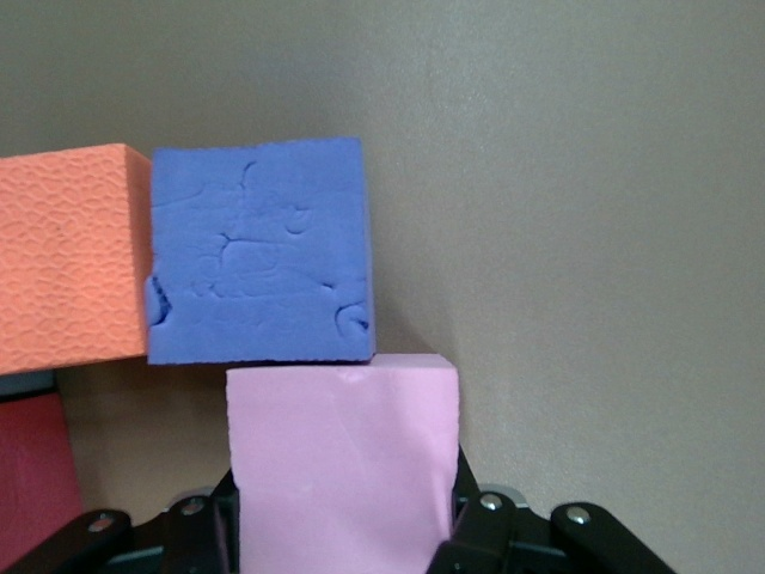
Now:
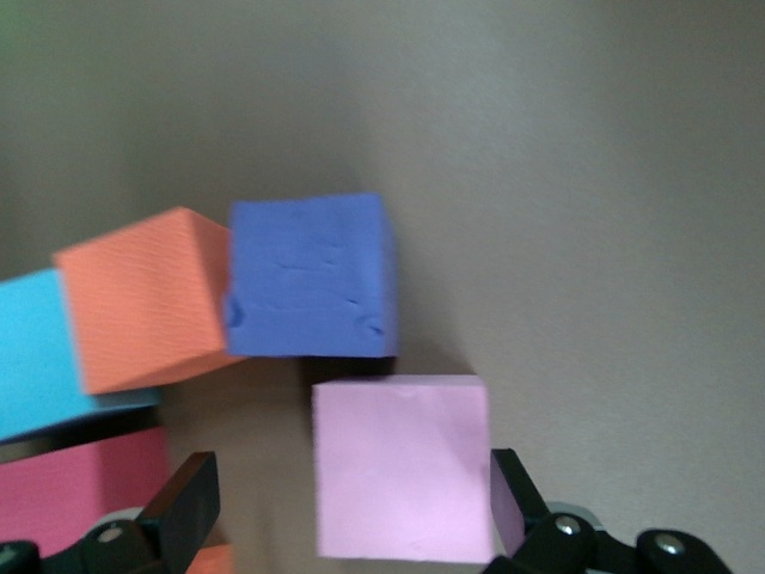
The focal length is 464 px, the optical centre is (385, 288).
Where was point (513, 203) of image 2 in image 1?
[532, 181]
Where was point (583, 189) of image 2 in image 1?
[615, 176]
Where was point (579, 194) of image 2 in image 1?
[609, 181]
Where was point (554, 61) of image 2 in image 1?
[599, 18]
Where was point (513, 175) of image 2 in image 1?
[536, 147]
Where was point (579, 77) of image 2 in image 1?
[626, 41]
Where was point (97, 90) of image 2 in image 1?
out of view
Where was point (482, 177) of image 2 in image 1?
[499, 144]
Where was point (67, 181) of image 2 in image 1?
out of view
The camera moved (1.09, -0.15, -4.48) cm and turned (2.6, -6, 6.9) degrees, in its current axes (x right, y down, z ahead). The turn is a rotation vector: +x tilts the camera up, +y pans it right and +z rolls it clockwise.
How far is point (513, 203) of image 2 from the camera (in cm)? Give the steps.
Match in image 1: (532, 181)
Lens distortion: small
Corrected for the turn = (532, 181) rotated by (-2.6, 6, -6.9) degrees = (572, 179)
Parallax in x = 572 − 513 = 59 px
Pixels from centre = 572 − 385 = 187 px
Depth = (focal length × move right − pixels from centre × move ahead) ÷ parallax = (464 × 1.09 − 187 × (-4.48)) ÷ 59 = (505.76 − (-837.76)) ÷ 59 = 1343.52 ÷ 59 = 22.8 cm
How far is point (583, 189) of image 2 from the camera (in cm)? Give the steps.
Match in image 1: (615, 176)
Lens distortion: small
Corrected for the turn = (615, 176) rotated by (-2.6, 6, -6.9) degrees = (661, 161)
Parallax in x = 661 − 583 = 78 px
Pixels from centre = 661 − 385 = 276 px
Depth = (focal length × move right − pixels from centre × move ahead) ÷ parallax = (464 × 1.09 − 276 × (-4.48)) ÷ 78 = (505.76 − (-1236.48)) ÷ 78 = 1742.24 ÷ 78 = 22.3 cm
